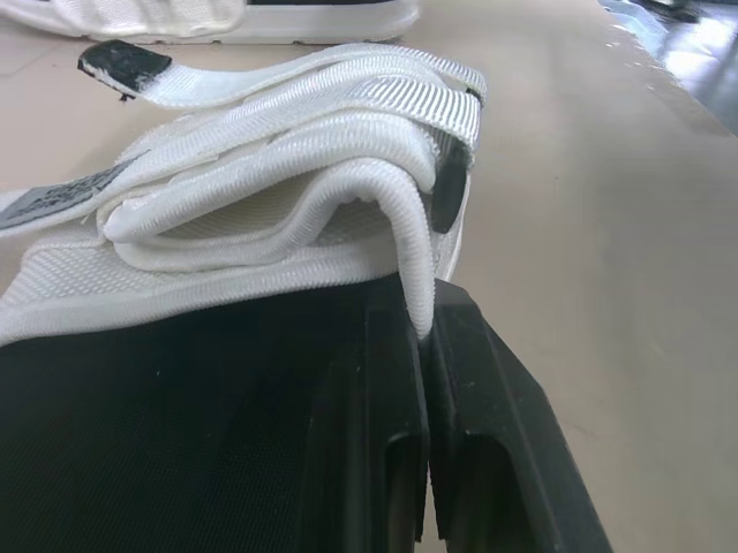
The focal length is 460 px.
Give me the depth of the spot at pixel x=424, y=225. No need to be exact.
7 cm

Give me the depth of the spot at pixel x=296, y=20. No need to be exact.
31 cm

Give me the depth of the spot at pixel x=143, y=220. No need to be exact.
10 cm

